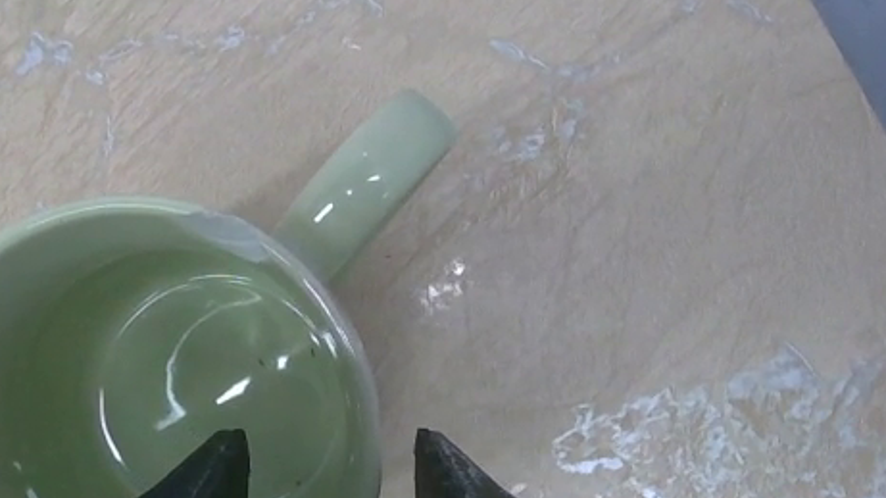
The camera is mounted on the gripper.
- Could you estimate how far the green mug is from the fingertips of the gripper (inches)?
- Roughly 3 inches
